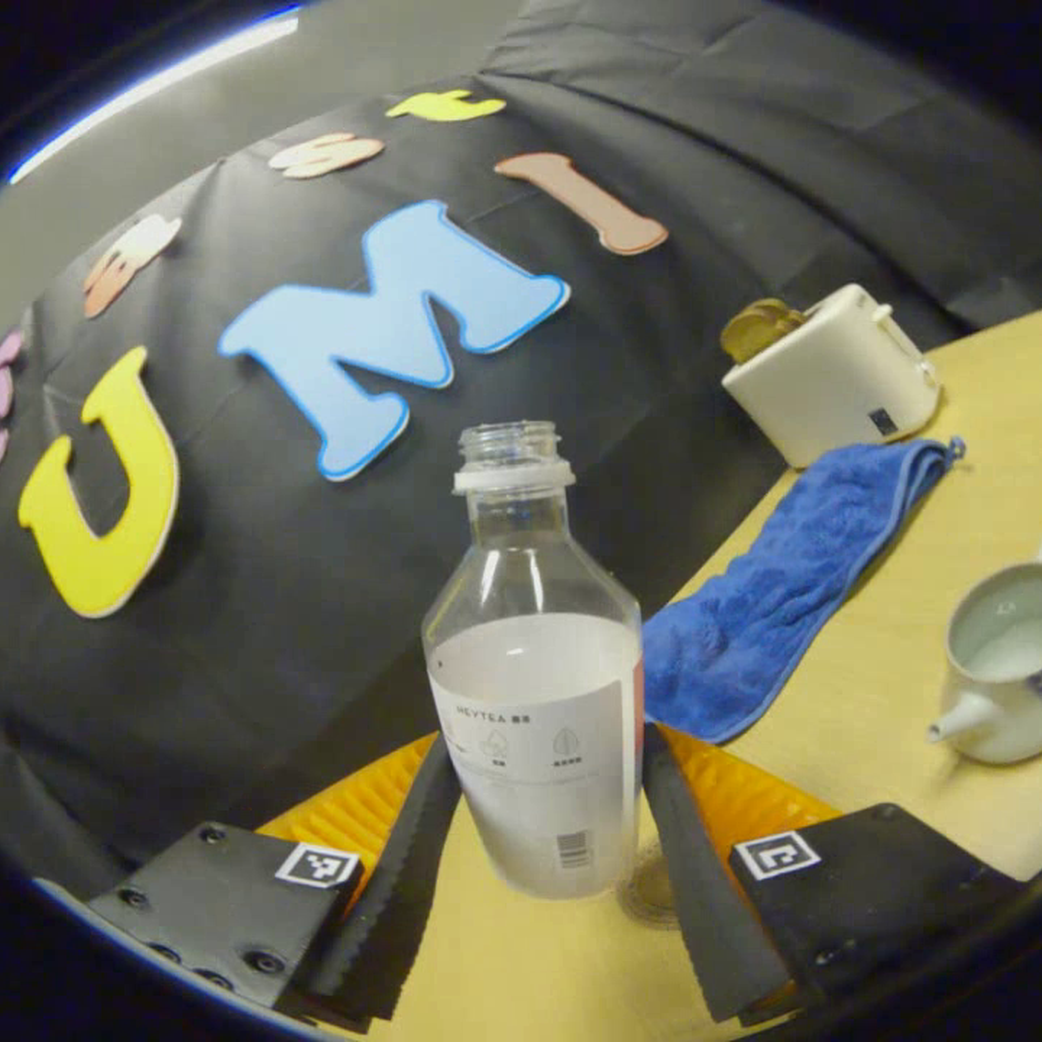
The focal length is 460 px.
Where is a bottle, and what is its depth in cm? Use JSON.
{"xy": [533, 617], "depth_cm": 10.5}
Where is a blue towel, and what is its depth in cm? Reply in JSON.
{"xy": [725, 638], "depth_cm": 34.3}
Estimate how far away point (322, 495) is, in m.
0.51
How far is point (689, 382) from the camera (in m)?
0.60
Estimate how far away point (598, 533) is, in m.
0.56
